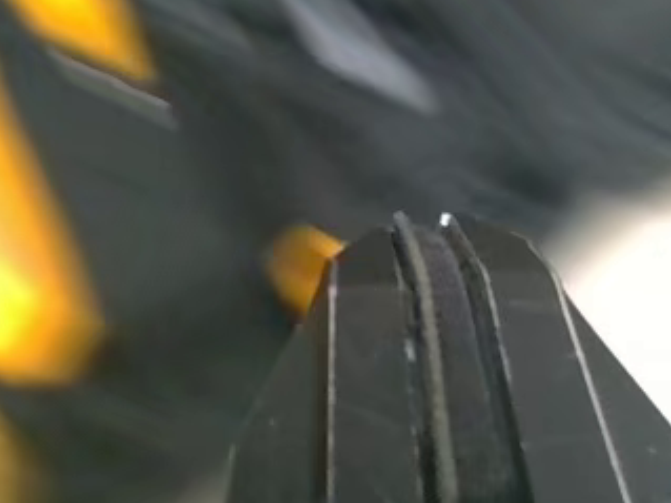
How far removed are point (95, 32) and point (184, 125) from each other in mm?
34

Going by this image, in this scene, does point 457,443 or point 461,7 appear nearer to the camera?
point 457,443

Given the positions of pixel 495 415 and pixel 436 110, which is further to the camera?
pixel 436 110

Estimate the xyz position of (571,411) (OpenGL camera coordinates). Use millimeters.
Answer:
(18, -12, -63)

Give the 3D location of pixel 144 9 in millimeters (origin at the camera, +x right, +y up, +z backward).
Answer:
(-45, 57, -193)

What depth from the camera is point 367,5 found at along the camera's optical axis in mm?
187

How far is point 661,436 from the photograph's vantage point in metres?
0.063

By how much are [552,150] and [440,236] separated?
0.096 m

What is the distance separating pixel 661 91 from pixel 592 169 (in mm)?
26

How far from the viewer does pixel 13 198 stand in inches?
6.93

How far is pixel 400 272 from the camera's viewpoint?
7.6cm

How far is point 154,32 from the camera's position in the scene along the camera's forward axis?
7.49 inches

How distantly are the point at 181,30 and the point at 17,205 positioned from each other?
0.176 ft

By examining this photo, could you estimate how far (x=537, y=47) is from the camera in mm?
174

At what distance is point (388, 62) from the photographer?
181mm

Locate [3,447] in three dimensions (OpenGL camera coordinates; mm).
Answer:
(-61, -36, -161)

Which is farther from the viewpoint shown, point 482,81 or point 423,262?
point 482,81

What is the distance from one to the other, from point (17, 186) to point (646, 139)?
13.3 centimetres

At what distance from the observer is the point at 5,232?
172 millimetres

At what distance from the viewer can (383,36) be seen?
183mm

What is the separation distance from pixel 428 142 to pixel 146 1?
0.077m
